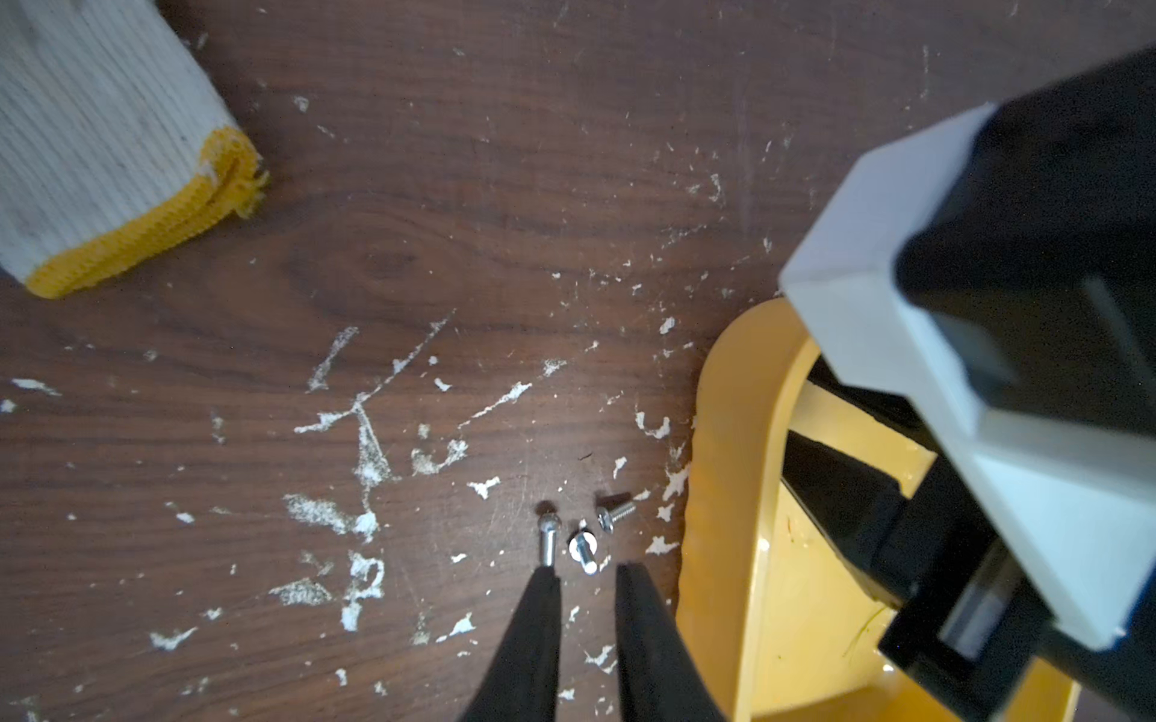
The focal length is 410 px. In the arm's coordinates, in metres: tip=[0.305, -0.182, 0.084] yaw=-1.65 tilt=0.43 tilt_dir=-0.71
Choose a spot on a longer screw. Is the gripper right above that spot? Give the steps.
Longer screw: pixel (548, 522)
Where the gripper would land: (534, 466)
Error right in the image: about 0.005 m
Error up in the image: about -0.022 m
Image right, in the arm's axes = (cos(yaw), sin(yaw)) = (cos(-1.65), sin(-1.65)) = (-0.079, -0.997)
Image up, in the arm's axes = (-sin(yaw), cos(yaw)) = (0.997, -0.079)
Move = error right * image right + error up * image up = 0.005 * (-0.079, -0.997) + (-0.022) * (0.997, -0.079) = (-0.022, -0.003) m
Goal = tip + move = (0.305, -0.182) + (-0.022, -0.003) = (0.283, -0.185) m
Length of the move = sqrt((-0.022)^2 + (-0.003)^2) = 0.022 m
Lined up (within 0.02 m)? 0.022 >= 0.02, so no
